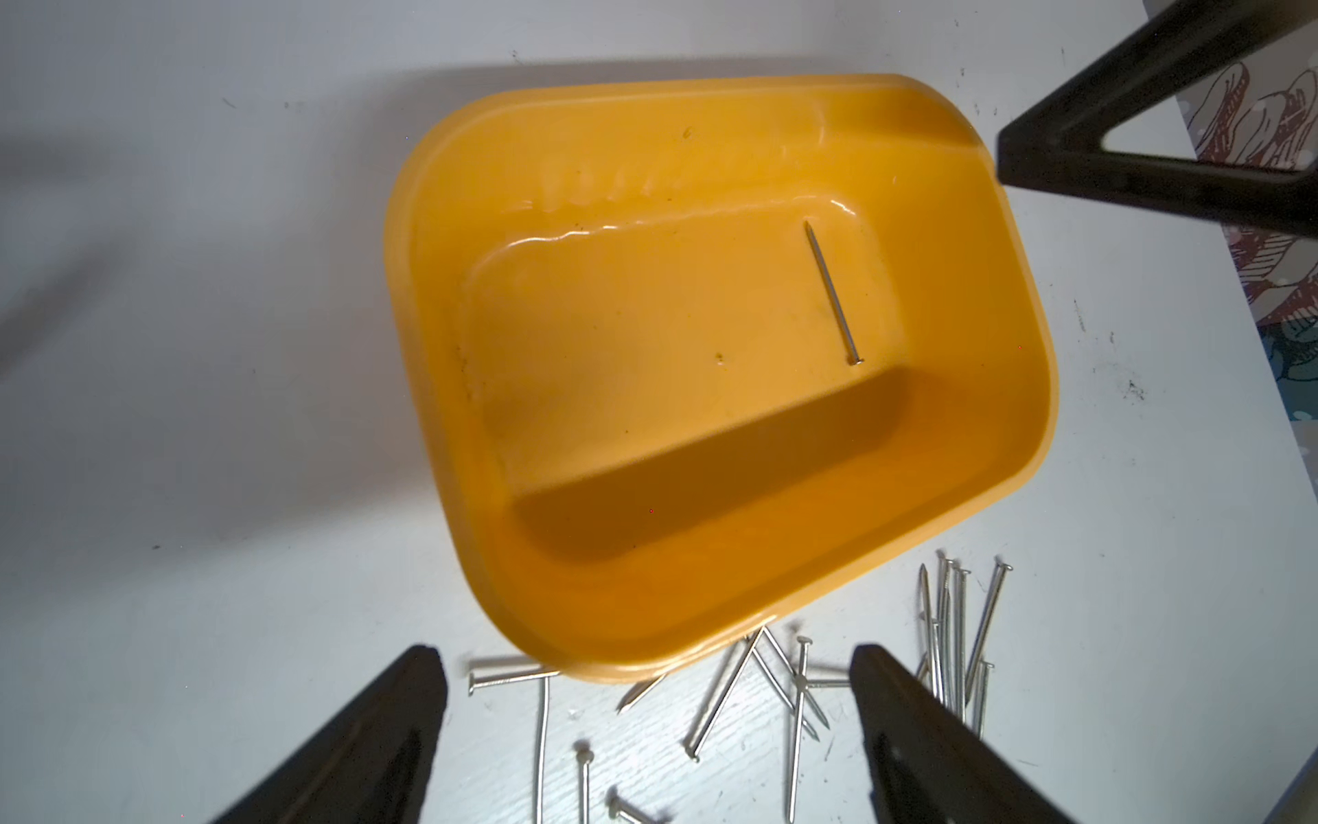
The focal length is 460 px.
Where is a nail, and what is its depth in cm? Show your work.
Pixel: (999, 568)
Endpoints: (970, 689), (1004, 563)
Size in the image = sqrt((1004 - 970)^2 + (689 - 563)^2) = 131 px
True size ≈ 6.7 cm
Distance = focal length * true size / size in the image = 460 * 6.7 / 131 = 23.5 cm
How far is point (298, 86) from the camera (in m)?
0.178
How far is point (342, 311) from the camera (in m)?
0.173
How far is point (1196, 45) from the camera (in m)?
0.098
